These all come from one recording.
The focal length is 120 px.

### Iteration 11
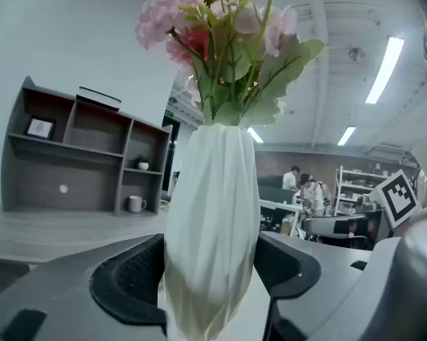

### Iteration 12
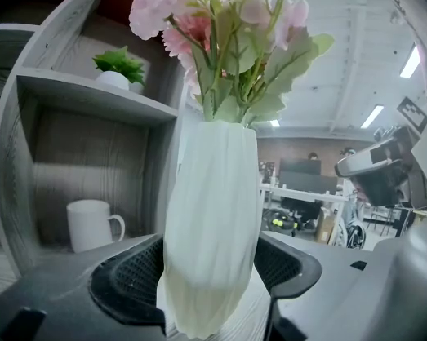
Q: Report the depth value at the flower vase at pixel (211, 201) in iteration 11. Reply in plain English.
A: Along the camera's viewing axis, the flower vase at pixel (211, 201) in iteration 11 is 0.08 meters out.
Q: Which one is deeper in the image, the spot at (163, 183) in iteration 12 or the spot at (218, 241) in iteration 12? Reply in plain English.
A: Given the spot at (218, 241) in iteration 12 and the spot at (163, 183) in iteration 12, the farther one from the lens is the spot at (163, 183) in iteration 12.
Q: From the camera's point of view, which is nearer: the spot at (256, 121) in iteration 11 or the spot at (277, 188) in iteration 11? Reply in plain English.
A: The spot at (256, 121) in iteration 11 and the spot at (277, 188) in iteration 11 differ in depth, and the closer of them is the spot at (256, 121) in iteration 11.
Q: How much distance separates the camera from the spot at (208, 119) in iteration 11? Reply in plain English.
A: Along the camera's viewing axis, the spot at (208, 119) in iteration 11 is 0.10 meters out.
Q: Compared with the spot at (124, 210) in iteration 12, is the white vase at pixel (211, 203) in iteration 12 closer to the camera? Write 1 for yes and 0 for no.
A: 1
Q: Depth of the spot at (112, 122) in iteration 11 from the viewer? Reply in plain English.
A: The distance between the lens and the spot at (112, 122) in iteration 11 is 0.59 meters.
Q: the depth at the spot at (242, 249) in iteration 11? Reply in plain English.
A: The spot at (242, 249) in iteration 11 is at a depth of 0.08 meters.
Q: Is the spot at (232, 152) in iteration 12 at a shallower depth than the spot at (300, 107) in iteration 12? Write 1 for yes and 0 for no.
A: 1
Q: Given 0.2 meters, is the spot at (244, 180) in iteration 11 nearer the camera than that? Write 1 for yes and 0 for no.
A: 1
